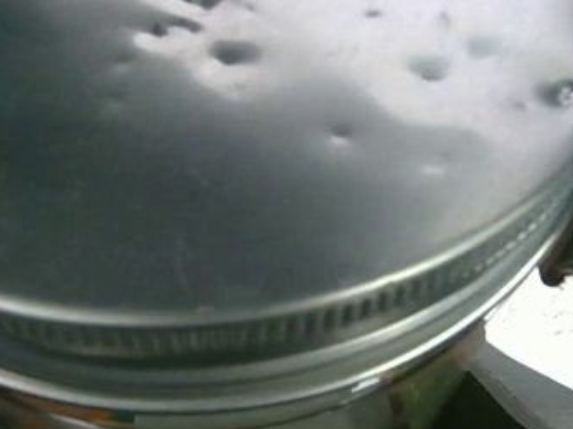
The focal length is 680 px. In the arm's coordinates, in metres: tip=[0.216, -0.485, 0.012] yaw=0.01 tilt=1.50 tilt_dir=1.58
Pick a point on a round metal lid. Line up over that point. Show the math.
Round metal lid: pixel (122, 74)
Spot straight below the gripper: (230, 320)
Offset right in the picture: about -0.004 m
Offset up in the picture: about -0.026 m, after correcting for the viewing angle (in raw pixels, the point is above the landing spot)
Picture right, in the arm's axes = (cos(yaw), sin(yaw)) = (cos(0.01), sin(0.01)) = (1.000, 0.010)
Picture up, in the arm's axes = (-sin(yaw), cos(yaw)) = (-0.010, 1.000)
Move = offset right * picture right + offset up * picture up = -0.004 * (1.000, 0.010) + (-0.026) * (-0.010, 1.000) = (-0.004, -0.026) m
New position = tip + move = (0.216, -0.485) + (-0.004, -0.026) = (0.212, -0.511) m
Length of the move = sqrt((-0.004)^2 + (-0.026)^2) = 0.026 m
Already lined up (within 0.02 m)? 0.026 >= 0.02, so no
